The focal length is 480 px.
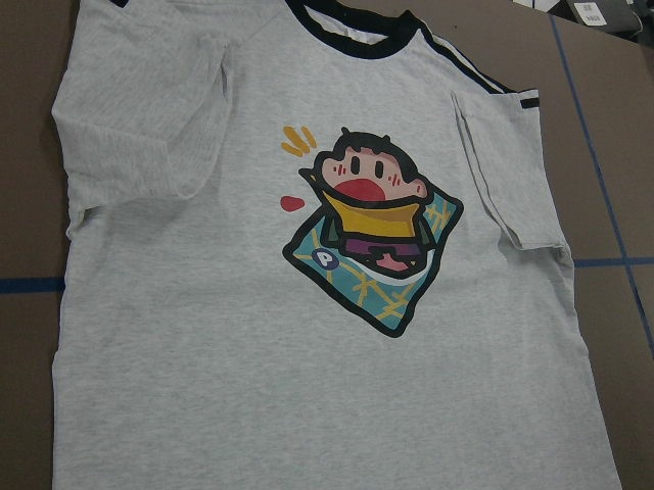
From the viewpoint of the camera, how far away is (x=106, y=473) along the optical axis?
305mm

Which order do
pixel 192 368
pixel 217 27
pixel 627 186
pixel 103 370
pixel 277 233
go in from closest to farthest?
pixel 103 370, pixel 192 368, pixel 277 233, pixel 217 27, pixel 627 186

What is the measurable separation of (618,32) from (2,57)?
3.223 ft

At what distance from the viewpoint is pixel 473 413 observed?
449 millimetres

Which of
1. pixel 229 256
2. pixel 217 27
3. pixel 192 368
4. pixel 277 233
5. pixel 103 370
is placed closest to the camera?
pixel 103 370

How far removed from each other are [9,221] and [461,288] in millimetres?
396

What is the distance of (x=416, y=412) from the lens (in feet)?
1.382

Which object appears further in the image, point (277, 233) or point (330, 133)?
point (330, 133)

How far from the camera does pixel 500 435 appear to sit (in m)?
0.455

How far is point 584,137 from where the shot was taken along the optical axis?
2.230 feet

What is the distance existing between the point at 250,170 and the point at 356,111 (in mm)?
145

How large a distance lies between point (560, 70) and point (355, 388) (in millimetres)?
586

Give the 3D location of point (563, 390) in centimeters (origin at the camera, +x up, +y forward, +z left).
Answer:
(-15.3, 51.0, -25.3)

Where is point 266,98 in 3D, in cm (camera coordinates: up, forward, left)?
(14.1, 44.9, 5.8)

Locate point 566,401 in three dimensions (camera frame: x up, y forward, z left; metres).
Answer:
(-0.165, 0.507, -0.256)

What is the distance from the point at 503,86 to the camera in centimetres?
62.6

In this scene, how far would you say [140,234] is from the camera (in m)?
0.361

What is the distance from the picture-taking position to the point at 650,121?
78.5 centimetres

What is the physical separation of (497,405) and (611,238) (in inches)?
12.64

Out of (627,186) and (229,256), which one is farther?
(627,186)

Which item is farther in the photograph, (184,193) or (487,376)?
(487,376)

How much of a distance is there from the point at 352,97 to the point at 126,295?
301mm

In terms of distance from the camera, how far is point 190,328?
0.357 metres
